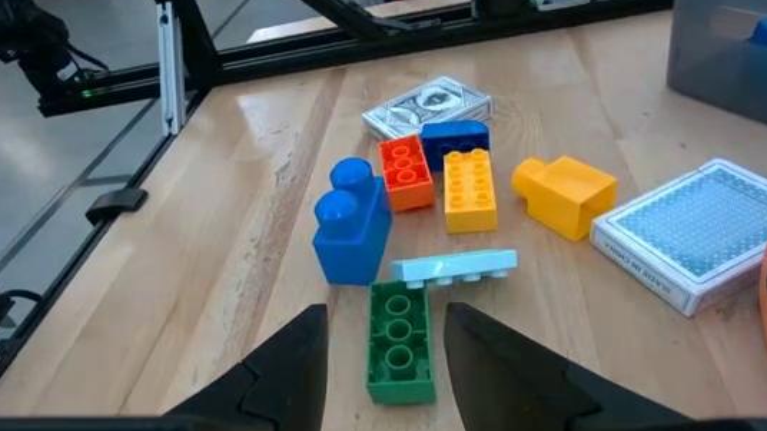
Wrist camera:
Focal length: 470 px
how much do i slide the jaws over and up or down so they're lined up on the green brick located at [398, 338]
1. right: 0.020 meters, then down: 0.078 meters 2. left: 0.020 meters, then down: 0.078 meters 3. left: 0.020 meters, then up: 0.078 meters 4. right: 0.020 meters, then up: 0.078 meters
1. right: 0.020 meters, then down: 0.078 meters
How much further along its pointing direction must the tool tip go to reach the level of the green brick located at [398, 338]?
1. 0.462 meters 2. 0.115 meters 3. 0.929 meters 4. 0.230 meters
2. 0.115 meters
